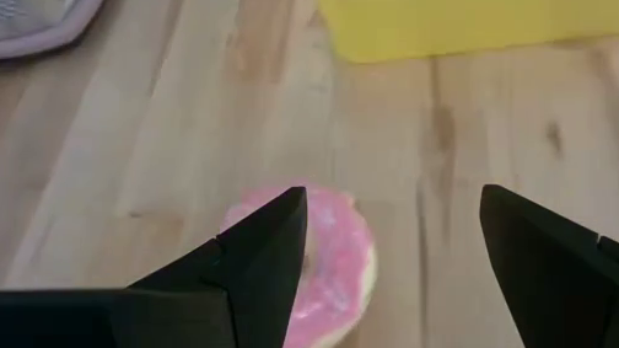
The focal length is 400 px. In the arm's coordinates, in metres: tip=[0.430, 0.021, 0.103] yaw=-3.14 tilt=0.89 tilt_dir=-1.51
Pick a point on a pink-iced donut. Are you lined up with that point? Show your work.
Pink-iced donut: pixel (338, 273)
Where the gripper would land if it went straight down: (402, 283)
Error right in the image ≈ -0.029 m
Error up in the image ≈ -0.001 m
Image right, in the arm's axes = (cos(yaw), sin(yaw)) = (cos(-3.14), sin(-3.14)) = (-1.000, -0.002)
Image up, in the arm's axes = (-sin(yaw), cos(yaw)) = (0.002, -1.000)
Move = error right × image right + error up × image up = -0.029 × (-1.000, -0.002) + (-0.001) × (0.002, -1.000) = (0.029, 0.001) m
Target = tip + move = (0.430, 0.021) + (0.029, 0.001) = (0.459, 0.022) m
Length of the move = √(0.029² + 0.001²) = 0.029 m
Lined up (within 0.02 m)? 0.029 ≥ 0.02, so no
